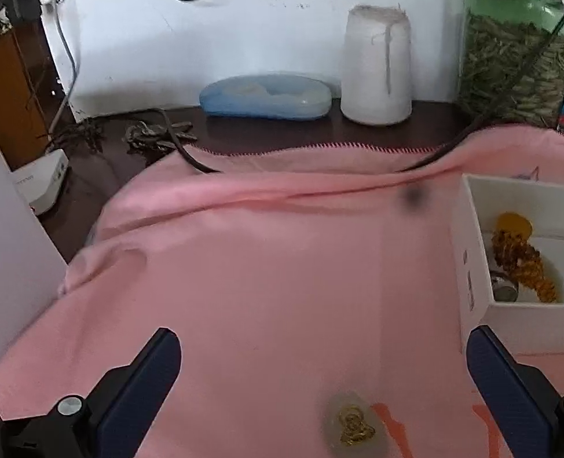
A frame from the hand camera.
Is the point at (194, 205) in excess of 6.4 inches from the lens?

yes

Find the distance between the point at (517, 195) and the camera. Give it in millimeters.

187

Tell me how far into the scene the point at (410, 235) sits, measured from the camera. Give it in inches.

8.7

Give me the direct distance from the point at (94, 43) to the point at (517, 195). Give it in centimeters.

51.3

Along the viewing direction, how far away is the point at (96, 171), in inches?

14.1

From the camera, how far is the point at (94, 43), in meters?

0.391

